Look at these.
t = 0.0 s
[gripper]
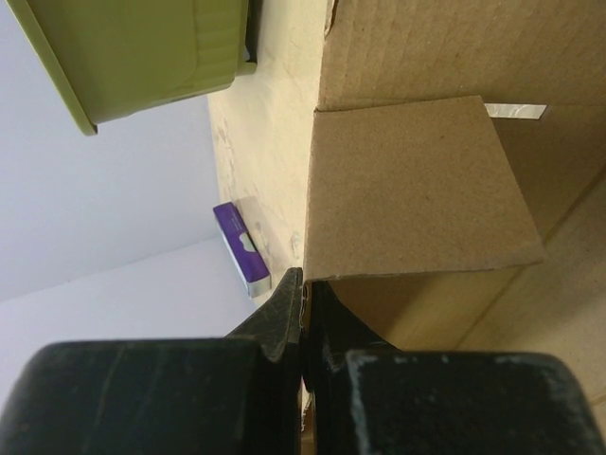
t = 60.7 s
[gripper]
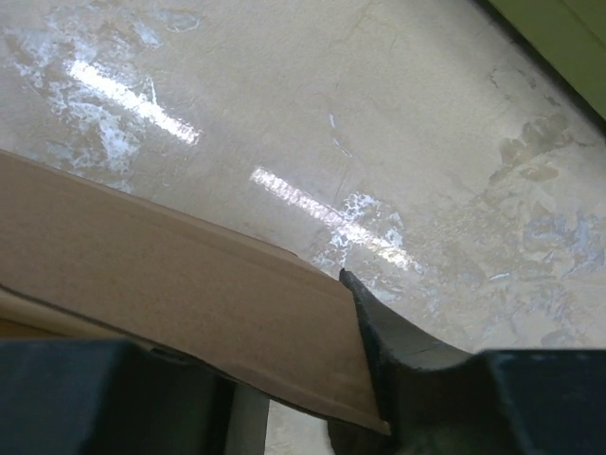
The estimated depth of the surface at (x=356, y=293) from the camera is 0.114 m.
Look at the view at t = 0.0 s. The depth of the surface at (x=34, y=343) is 0.803 m.
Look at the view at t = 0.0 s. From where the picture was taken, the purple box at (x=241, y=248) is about 0.644 m away.
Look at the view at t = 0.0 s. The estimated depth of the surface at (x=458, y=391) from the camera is 0.031 m.
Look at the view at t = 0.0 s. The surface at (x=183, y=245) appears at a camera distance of 0.973 m.
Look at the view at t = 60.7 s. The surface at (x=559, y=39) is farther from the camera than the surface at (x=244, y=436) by 0.142 m.
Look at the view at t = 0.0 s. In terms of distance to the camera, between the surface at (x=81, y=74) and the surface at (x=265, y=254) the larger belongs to the surface at (x=265, y=254).
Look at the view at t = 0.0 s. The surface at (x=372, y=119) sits 0.109 m from the camera.
